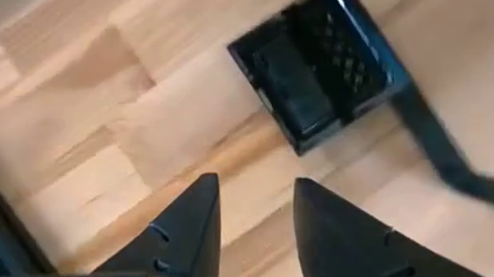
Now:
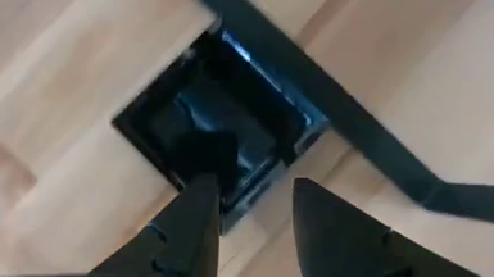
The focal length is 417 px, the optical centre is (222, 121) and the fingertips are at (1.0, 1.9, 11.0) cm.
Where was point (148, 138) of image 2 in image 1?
[250, 67]
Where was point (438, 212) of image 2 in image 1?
[463, 192]
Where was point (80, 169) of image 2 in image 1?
[192, 81]
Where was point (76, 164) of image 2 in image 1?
[189, 77]
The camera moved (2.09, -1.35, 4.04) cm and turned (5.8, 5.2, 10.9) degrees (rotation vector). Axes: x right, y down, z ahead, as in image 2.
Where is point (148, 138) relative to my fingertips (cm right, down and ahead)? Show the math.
Same point in image 1: (250, 67)
Lens distortion: small
Corrected for the turn = (250, 67) rotated by (-5.8, -5.2, -10.9) degrees = (206, 109)
Disparity in x = 206 - 148 = 58 px
Pixels from centre = 206 - 222 = -16 px
Depth = (focal length * move right - pixels from centre * move ahead) / disparity = (417 * 2.09 - (-16) * 4.04) / 58 = (871.53 - (-64.64)) / 58 = 936.17 / 58 = 16.1 cm
Right of the camera = (x - centre x) * depth / focal length = (148 - 222) * 16.1 / 417 = -2.9 cm
Down from the camera = (y - centre y) * depth / focal length = (138 - 121) * 16.1 / 417 = 0.7 cm
Offset = (right, down, depth) - fingertips = (-2.9, 0.7, 16.1) - (1.0, 1.9, 11.0) = (-3.9, -1.2, 5.1) cm
Would the fingertips close on that exact spot? no
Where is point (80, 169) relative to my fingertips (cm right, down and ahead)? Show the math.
Same point in image 1: (192, 81)
Lens distortion: small
Corrected for the turn = (192, 81) rotated by (-5.8, -5.2, -10.9) degrees = (151, 133)
Disparity in x = 151 - 80 = 71 px
Pixels from centre = 151 - 222 = -71 px
Depth = (focal length * move right - pixels from centre * move ahead) / disparity = (417 * 2.09 - (-71) * 4.04) / 71 = (871.53 - (-286.84)) / 71 = 1158.37 / 71 = 16.3 cm
Right of the camera = (x - centre x) * depth / focal length = (80 - 222) * 16.3 / 417 = -5.6 cm
Down from the camera = (y - centre y) * depth / focal length = (169 - 121) * 16.3 / 417 = 1.9 cm
Offset = (right, down, depth) - fingertips = (-5.6, 1.9, 16.3) - (1.0, 1.9, 11.0) = (-6.6, 0.0, 5.3) cm
Would the fingertips close on that exact spot? no
